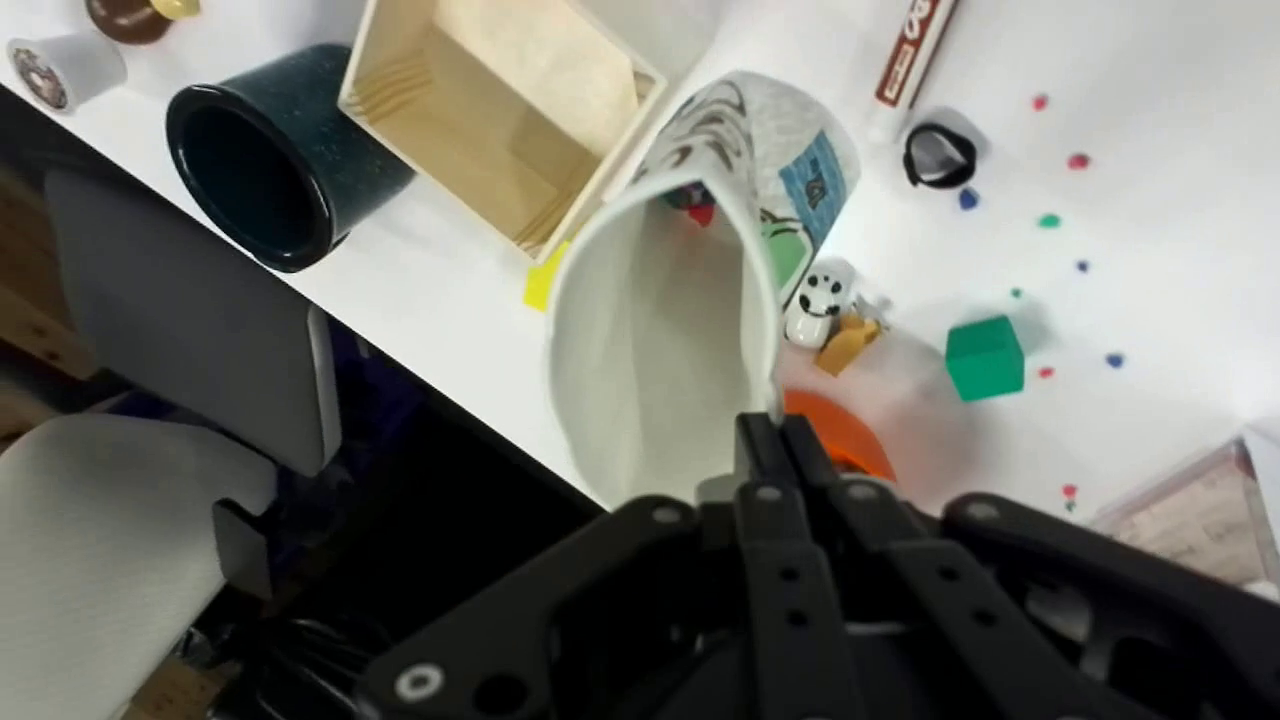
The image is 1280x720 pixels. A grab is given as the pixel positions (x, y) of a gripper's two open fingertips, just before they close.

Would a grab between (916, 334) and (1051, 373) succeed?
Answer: Yes

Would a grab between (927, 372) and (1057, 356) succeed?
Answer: Yes

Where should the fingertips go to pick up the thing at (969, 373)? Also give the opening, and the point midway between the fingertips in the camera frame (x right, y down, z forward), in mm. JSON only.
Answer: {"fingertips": [[934, 360], [1042, 338]], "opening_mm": 54, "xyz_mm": [180, -8, 386]}

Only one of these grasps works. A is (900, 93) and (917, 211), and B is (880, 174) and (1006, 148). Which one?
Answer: B

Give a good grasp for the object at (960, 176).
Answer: [[881, 148], [1003, 155]]

